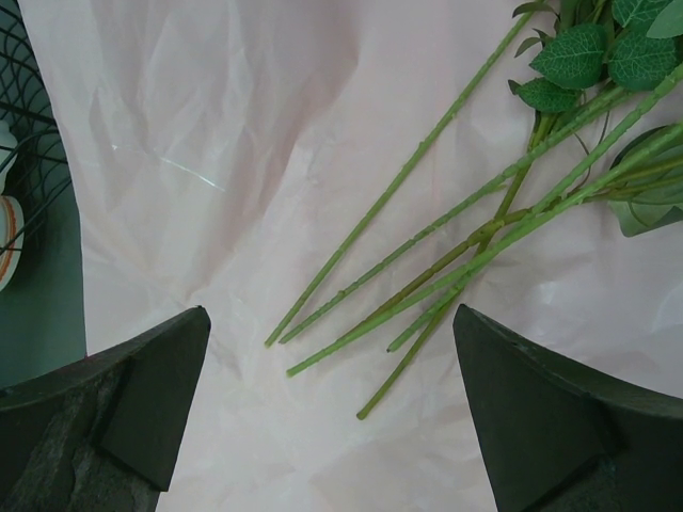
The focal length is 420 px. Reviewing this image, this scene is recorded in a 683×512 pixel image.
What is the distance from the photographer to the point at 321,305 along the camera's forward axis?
30.7 centimetres

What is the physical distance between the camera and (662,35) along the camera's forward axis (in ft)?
0.657

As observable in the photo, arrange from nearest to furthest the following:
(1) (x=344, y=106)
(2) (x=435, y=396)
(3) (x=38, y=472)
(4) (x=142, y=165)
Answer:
(3) (x=38, y=472), (2) (x=435, y=396), (4) (x=142, y=165), (1) (x=344, y=106)

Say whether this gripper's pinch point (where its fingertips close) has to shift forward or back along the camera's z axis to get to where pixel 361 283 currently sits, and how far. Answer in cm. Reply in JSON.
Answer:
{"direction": "forward", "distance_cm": 14.5}

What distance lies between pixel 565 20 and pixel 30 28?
0.293 m

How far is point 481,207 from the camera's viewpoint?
263 mm

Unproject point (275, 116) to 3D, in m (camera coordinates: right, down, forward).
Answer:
(-0.047, -0.103, 0.302)

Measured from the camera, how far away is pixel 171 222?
309 millimetres

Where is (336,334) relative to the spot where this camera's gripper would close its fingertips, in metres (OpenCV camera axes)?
(0.000, 0.034, 0.152)

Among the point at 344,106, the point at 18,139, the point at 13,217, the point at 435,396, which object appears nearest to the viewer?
the point at 435,396

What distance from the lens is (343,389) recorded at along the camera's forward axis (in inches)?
11.62

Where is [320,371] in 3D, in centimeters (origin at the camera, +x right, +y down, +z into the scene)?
(-1.5, 8.2, 30.4)

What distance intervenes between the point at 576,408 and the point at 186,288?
306mm

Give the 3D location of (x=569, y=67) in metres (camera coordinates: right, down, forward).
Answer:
(0.116, -0.098, 0.210)

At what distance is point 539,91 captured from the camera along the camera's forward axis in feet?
0.731

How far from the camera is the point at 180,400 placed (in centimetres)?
12.3

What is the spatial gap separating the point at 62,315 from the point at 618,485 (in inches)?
20.14

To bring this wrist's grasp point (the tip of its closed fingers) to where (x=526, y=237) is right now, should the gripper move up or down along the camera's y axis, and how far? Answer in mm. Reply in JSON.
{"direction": "up", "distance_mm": 34}

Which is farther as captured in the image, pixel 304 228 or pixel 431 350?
pixel 304 228

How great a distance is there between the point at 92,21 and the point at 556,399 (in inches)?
11.67

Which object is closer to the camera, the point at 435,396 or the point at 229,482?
the point at 435,396

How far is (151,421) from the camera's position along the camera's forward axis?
0.103 m

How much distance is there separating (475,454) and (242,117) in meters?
0.265

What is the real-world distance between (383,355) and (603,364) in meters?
0.128

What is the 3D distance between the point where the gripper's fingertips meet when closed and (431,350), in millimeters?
139

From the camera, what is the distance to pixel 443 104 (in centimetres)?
28.2
